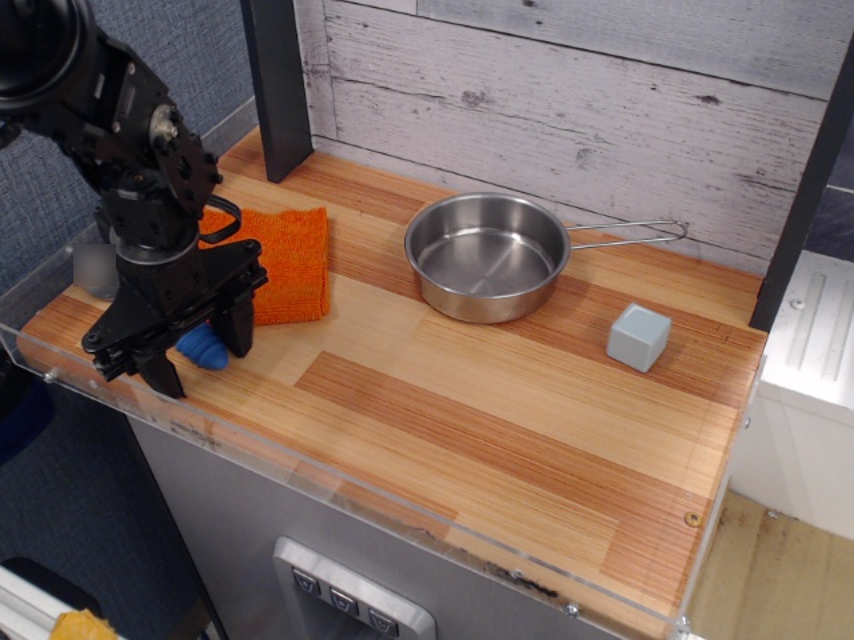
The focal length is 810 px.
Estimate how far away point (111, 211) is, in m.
0.355
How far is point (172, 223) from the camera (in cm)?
36.1
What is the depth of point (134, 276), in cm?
39.7
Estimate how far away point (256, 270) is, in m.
0.446
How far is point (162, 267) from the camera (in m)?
0.369
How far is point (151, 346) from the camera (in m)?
0.409
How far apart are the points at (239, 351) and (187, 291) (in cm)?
7.0
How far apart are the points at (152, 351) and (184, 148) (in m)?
0.117
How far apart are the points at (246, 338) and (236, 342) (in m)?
0.006
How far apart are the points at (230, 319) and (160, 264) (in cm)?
7.8
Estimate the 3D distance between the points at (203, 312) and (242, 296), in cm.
2.2
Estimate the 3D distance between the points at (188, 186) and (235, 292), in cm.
9.2
